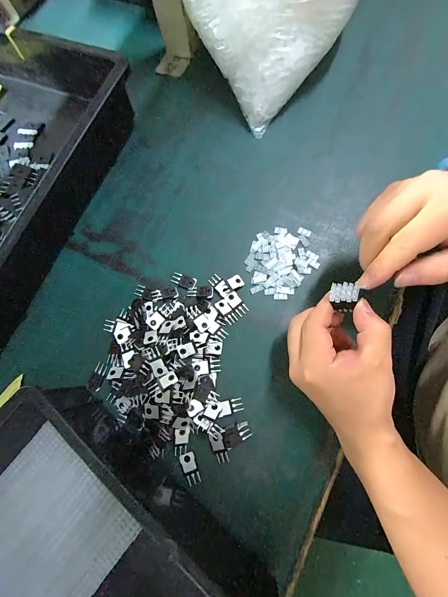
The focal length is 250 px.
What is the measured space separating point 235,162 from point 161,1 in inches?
10.03

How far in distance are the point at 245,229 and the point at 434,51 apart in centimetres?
87.2

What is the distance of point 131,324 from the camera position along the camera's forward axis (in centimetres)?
30.4

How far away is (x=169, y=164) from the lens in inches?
14.31

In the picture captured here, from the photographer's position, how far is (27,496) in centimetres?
25.1

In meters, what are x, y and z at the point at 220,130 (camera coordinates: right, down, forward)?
(-0.005, -0.242, 0.365)

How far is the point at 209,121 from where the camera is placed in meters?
0.369

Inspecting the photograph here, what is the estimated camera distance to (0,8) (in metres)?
0.466

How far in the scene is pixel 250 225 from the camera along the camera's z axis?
32.8 centimetres

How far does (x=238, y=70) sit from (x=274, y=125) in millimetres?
81

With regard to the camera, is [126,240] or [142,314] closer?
[142,314]

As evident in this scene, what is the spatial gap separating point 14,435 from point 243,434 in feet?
0.772

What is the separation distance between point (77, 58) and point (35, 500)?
1.721 feet

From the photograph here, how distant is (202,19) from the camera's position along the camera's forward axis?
0.324 m

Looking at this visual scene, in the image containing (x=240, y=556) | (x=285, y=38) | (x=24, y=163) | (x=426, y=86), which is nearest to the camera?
(x=240, y=556)

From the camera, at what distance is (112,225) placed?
347 millimetres

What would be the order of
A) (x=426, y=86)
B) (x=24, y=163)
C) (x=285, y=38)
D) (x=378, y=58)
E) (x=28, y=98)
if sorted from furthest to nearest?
1. (x=426, y=86)
2. (x=378, y=58)
3. (x=28, y=98)
4. (x=24, y=163)
5. (x=285, y=38)

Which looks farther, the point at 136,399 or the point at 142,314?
the point at 142,314

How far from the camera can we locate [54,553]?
0.235m

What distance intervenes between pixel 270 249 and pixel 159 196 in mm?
172

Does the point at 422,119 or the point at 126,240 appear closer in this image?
the point at 126,240

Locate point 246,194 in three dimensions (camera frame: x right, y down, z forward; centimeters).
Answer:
(3.1, -14.3, 34.7)

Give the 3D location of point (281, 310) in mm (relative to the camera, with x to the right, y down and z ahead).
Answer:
(68, 14, 299)
